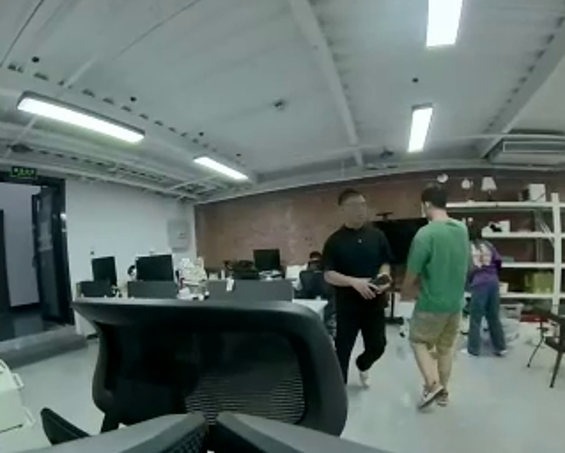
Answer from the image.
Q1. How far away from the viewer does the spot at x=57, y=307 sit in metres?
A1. 3.24

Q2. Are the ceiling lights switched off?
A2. No, the ceiling lights are on.

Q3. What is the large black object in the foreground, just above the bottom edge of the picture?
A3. It is the back of an office chair.

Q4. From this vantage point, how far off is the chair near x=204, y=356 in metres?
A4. 0.23

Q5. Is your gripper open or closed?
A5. It looks closed.

